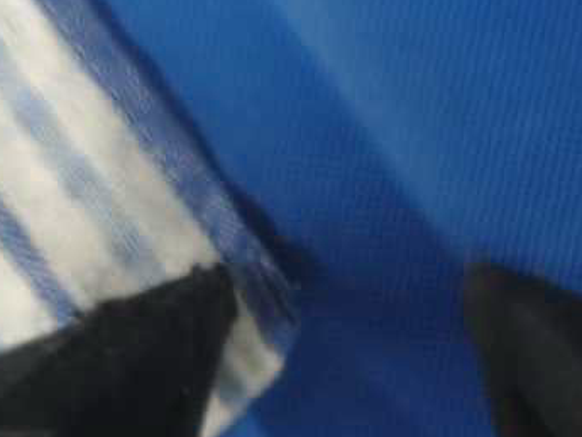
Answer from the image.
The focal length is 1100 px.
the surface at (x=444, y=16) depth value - 14.8 centimetres
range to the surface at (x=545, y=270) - 14.6 centimetres
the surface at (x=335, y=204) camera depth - 15.1 centimetres
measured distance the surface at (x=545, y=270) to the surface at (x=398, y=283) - 2.0 centimetres
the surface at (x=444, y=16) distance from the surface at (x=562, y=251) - 3.5 centimetres
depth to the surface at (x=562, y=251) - 14.5 centimetres
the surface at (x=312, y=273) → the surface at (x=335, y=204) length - 1.0 centimetres
